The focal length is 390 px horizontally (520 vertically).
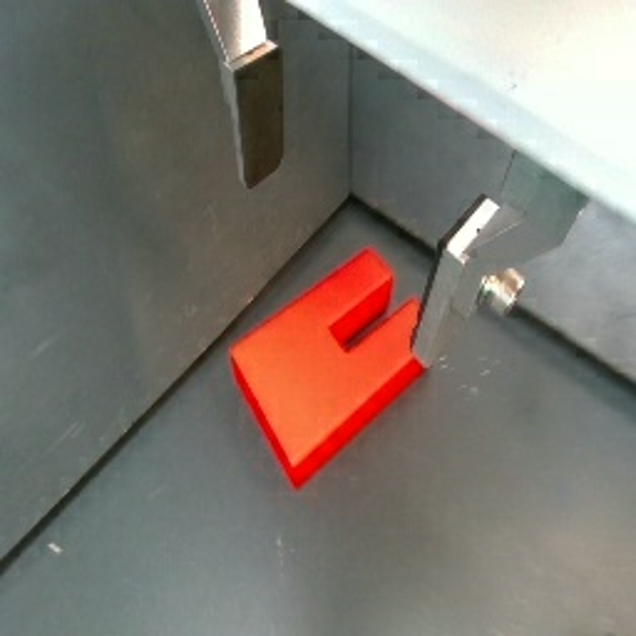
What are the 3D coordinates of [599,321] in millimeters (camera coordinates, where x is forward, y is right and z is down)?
(222, 167, 0)

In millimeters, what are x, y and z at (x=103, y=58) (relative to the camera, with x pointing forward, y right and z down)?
(200, -108, -102)

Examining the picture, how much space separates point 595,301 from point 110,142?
0.277 meters

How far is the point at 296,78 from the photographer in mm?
267

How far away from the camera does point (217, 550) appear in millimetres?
184

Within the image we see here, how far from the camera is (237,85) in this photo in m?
0.141

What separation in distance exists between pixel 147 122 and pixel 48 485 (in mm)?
148

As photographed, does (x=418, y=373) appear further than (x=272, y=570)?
Yes

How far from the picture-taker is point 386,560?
0.597ft

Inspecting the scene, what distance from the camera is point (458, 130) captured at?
0.259 meters

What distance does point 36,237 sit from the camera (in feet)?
0.601

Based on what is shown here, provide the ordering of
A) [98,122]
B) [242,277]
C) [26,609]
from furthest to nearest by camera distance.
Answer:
[242,277] > [98,122] > [26,609]

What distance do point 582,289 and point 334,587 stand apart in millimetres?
189

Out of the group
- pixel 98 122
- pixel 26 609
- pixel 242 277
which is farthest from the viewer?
pixel 242 277

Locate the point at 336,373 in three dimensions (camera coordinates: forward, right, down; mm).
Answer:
(203, 14, 21)

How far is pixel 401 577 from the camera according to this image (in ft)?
0.585

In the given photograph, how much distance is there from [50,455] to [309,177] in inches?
7.70

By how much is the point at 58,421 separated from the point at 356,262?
173mm

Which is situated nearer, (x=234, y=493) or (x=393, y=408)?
(x=234, y=493)

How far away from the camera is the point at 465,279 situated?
0.105 metres

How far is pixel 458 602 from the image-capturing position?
0.568 ft

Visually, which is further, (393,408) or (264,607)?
(393,408)

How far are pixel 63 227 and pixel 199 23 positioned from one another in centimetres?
11.9
